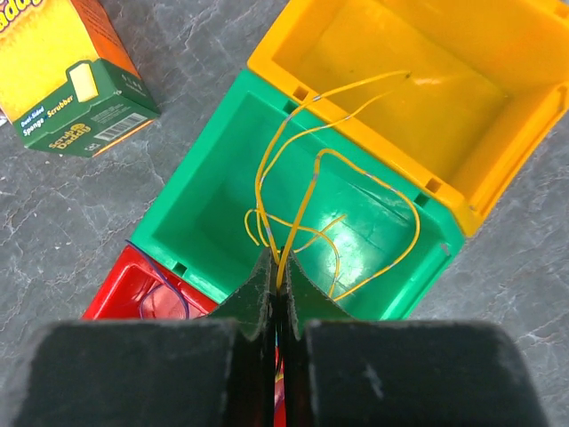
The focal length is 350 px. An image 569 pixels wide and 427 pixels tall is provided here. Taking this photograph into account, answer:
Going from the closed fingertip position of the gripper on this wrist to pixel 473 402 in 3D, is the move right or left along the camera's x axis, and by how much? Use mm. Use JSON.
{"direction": "right", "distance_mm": 19}

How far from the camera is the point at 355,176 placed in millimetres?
228

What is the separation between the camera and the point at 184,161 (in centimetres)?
19.7

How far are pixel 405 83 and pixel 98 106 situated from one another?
0.701ft

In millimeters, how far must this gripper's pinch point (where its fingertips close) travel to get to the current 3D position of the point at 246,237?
129

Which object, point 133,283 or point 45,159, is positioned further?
point 45,159

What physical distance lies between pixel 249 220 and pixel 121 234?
108 millimetres

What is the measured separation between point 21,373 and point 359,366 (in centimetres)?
3.1

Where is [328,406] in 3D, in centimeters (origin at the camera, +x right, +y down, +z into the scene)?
(0.4, 1.7, 3.0)

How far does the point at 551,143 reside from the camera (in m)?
0.26

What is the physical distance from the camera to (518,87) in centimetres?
24.0

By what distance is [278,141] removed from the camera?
0.26 meters

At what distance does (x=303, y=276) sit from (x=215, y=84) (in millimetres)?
210

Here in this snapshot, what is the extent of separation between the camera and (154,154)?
0.28 m

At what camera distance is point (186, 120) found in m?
0.28

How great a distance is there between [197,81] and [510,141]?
227 millimetres

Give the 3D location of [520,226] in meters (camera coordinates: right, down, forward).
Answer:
(0.184, 0.010, 0.266)

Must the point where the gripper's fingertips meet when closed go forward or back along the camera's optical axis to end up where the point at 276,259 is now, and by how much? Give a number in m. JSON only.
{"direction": "back", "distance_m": 0.019}

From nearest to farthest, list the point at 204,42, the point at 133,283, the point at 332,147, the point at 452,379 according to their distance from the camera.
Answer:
the point at 452,379, the point at 332,147, the point at 133,283, the point at 204,42

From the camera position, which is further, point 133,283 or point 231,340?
point 133,283

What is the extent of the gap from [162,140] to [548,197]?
0.30 meters

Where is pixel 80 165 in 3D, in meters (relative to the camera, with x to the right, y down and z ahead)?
(-0.166, -0.040, 0.283)

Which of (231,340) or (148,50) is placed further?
(148,50)

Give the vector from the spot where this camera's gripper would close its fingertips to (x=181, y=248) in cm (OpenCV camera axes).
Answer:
(-5.8, 0.3, 5.9)

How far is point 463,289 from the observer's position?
27.2cm

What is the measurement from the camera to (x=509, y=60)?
0.22m

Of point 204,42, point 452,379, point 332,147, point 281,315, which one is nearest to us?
point 452,379
